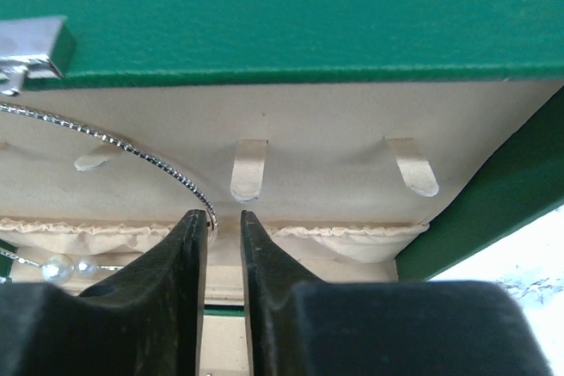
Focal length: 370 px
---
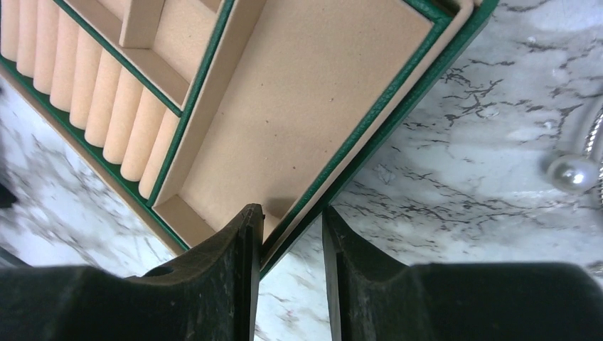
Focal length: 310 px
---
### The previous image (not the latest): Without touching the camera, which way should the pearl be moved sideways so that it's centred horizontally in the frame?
right

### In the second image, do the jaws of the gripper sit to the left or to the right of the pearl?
left

